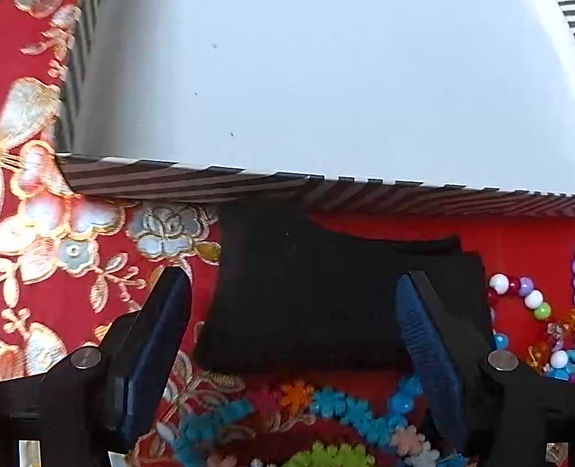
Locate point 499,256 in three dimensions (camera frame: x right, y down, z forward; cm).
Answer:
(10.2, 1.4, 18.7)

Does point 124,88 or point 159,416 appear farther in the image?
point 124,88

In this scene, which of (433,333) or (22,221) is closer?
(433,333)

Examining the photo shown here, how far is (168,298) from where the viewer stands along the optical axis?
0.328 feet

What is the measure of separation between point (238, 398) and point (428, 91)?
0.551 ft

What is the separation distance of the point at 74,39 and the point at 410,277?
12.4cm

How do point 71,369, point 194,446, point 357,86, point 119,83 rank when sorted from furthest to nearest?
1. point 357,86
2. point 119,83
3. point 194,446
4. point 71,369

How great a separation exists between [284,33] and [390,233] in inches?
4.08

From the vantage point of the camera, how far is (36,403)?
0.233ft

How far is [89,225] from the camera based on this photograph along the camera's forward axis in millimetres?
138

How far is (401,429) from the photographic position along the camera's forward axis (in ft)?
0.453

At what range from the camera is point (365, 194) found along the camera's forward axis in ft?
0.465

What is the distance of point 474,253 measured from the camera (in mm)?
154

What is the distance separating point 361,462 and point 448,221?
0.112 metres

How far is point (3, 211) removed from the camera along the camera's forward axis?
0.424 ft

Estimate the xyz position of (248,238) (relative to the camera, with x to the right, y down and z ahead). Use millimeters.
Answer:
(-12, 1, 126)

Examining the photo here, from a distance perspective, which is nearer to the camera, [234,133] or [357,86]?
[234,133]

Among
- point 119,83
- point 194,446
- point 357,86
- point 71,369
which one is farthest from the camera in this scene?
point 357,86

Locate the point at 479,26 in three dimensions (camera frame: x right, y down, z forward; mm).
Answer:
(127, -132, 231)

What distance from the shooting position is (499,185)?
0.648ft

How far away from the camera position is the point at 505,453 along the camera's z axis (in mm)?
55

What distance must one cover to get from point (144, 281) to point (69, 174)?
0.147 feet

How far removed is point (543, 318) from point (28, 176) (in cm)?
23.4
